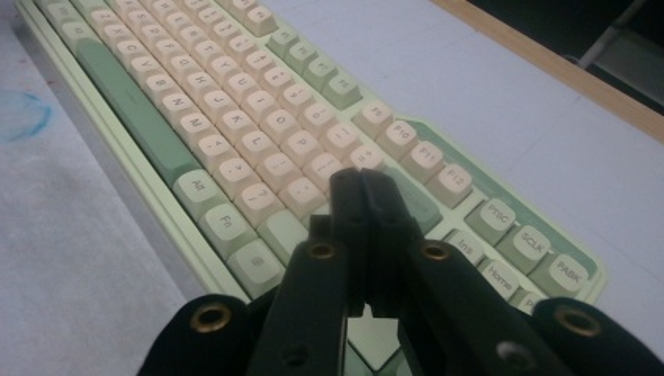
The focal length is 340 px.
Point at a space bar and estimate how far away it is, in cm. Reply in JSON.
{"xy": [171, 159], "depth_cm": 16.2}
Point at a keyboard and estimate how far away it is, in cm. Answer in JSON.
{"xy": [230, 115], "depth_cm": 18.1}
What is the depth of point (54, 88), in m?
0.211
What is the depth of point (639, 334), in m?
0.182
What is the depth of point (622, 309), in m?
0.188
